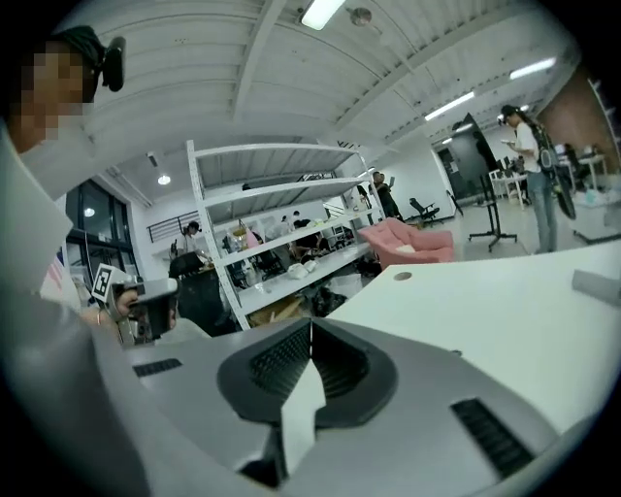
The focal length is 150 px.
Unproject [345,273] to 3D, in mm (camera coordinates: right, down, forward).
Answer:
(510, 428, 2118)

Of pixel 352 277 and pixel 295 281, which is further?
pixel 352 277

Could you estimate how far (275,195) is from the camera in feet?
4.23

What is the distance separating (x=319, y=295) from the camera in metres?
1.27

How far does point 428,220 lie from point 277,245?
486.0 cm

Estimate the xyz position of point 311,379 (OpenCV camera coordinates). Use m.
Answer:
(0.000, 0.227, 0.194)

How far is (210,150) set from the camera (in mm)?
855

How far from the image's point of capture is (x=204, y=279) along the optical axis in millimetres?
1101

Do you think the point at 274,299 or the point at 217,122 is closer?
the point at 274,299

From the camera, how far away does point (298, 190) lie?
4.563 ft

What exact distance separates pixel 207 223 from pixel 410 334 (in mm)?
1093

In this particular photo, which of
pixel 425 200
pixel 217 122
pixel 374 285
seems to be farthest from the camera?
pixel 425 200

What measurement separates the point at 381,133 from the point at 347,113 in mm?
1651

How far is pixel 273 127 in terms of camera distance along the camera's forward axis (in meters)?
1.80

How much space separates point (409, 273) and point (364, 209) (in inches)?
58.58

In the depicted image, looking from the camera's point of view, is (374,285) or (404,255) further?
(404,255)

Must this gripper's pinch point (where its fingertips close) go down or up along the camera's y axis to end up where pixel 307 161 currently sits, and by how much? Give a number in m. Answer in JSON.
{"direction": "up", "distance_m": 1.075}

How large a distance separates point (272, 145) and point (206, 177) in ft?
2.29

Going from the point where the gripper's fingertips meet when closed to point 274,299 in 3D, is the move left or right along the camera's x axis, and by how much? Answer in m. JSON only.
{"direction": "left", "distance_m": 0.266}

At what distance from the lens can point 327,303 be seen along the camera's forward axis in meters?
1.24

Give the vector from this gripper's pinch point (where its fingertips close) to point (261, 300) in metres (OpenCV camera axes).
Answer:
(-0.350, 0.344, 0.859)

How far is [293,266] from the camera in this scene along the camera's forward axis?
1205 millimetres

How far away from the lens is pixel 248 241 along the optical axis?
1.03 metres

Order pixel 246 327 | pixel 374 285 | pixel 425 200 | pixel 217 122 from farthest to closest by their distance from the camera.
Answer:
pixel 425 200 > pixel 217 122 > pixel 246 327 > pixel 374 285

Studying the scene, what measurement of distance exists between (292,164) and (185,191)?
6710 mm

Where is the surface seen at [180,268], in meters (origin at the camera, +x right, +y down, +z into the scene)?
(-1.178, 0.214, 1.042)

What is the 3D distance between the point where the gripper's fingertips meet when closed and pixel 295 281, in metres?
1.08
